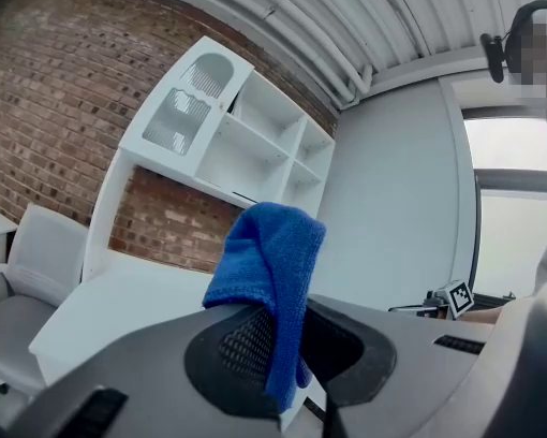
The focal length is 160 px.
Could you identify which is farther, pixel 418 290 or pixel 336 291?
pixel 336 291

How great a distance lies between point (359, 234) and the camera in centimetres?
106.6

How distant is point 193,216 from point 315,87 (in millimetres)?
1664

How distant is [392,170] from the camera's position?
1.000m

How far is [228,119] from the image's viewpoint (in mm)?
663

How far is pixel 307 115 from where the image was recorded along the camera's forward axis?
892mm

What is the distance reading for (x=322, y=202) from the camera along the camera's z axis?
55.57 inches

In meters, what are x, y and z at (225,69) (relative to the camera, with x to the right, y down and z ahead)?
(-0.232, -0.694, 0.578)

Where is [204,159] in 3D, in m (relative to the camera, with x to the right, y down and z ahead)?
(-0.377, -0.321, 0.817)

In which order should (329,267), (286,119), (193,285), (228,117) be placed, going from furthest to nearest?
1. (329,267)
2. (286,119)
3. (193,285)
4. (228,117)

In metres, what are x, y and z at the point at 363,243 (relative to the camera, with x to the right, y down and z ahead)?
(0.622, 0.171, 1.029)

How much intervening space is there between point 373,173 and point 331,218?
19.54 inches

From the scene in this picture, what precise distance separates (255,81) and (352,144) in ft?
3.436

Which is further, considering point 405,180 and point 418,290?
point 405,180

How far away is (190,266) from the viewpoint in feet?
2.912

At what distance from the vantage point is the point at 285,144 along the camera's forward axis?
36.79 inches

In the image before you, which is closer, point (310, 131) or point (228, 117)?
point (228, 117)

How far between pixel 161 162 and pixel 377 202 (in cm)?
126.6

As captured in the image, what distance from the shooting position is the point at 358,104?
141.5 centimetres

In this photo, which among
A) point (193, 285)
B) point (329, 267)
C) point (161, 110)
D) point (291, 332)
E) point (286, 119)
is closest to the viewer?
point (291, 332)

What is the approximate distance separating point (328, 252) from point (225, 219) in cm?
80.0

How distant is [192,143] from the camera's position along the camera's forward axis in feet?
1.830

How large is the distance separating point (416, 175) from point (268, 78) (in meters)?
1.339
